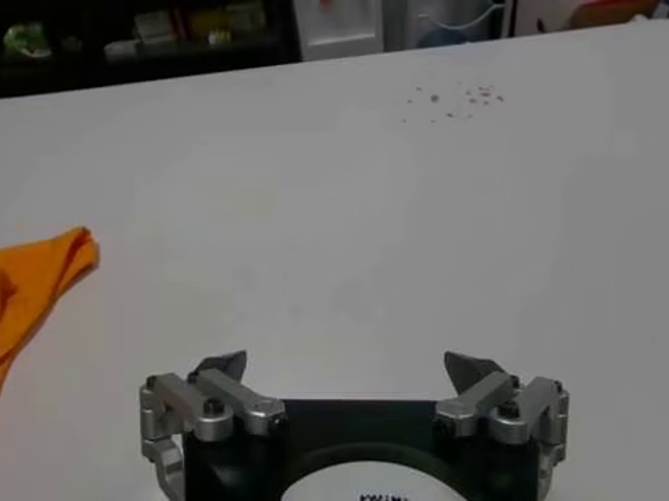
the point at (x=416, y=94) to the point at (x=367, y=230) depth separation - 15.4 centimeters
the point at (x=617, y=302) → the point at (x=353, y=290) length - 17.0 centimeters
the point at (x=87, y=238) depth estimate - 37.5 centimeters
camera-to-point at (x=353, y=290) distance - 31.8 centimeters
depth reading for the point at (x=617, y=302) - 28.6 centimeters
